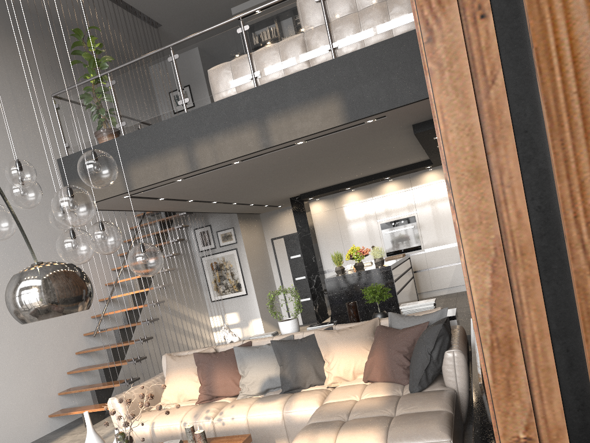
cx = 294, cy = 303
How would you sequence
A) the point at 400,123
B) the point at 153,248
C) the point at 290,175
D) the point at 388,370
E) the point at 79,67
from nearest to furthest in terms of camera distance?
the point at 153,248 < the point at 388,370 < the point at 400,123 < the point at 290,175 < the point at 79,67

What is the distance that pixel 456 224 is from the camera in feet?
2.67

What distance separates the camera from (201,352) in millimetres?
4997

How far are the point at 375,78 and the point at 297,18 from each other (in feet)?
3.30

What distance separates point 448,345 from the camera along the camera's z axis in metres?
3.66

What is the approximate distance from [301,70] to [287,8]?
2.05 feet

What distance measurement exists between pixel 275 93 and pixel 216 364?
2697mm

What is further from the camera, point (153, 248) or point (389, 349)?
point (389, 349)

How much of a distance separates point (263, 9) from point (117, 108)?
4369mm

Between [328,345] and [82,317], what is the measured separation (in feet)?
15.0

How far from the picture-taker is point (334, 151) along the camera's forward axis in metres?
6.03

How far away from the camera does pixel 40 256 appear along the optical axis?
692 centimetres

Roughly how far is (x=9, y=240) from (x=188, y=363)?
3.37 m

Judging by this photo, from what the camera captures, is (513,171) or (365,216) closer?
(513,171)

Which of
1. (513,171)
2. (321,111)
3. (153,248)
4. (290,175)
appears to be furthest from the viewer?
(290,175)

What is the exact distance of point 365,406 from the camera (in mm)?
3519

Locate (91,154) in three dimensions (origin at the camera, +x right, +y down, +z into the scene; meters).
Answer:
(-1.24, -0.91, 3.07)

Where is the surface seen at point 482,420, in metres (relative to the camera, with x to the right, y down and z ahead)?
(0.99, 0.62, 2.67)

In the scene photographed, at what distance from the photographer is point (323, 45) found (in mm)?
4817

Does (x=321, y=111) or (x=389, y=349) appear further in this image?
(x=321, y=111)

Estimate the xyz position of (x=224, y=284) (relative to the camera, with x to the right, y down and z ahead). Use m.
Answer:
(-1.47, -0.40, 10.59)

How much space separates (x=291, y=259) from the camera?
11292mm

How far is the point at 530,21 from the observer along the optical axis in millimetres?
533
